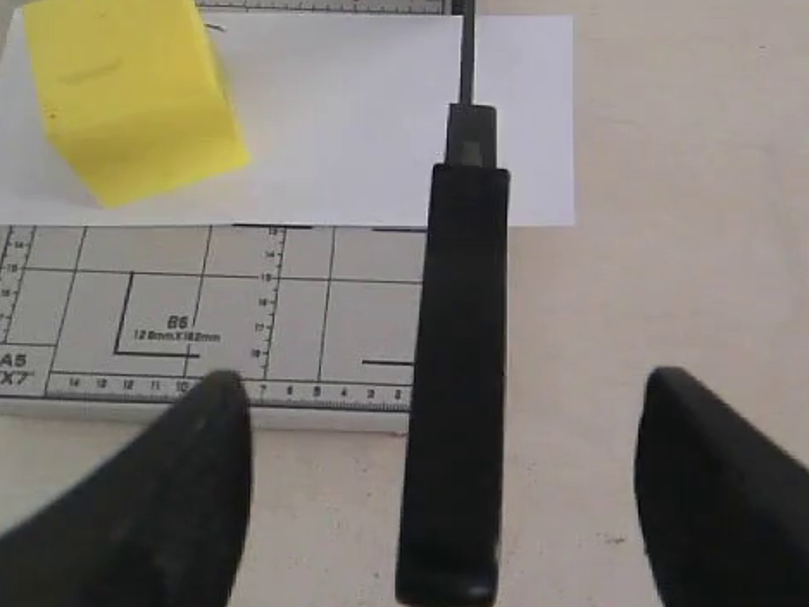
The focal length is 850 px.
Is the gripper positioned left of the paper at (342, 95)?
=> no
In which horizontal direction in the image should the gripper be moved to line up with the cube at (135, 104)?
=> left
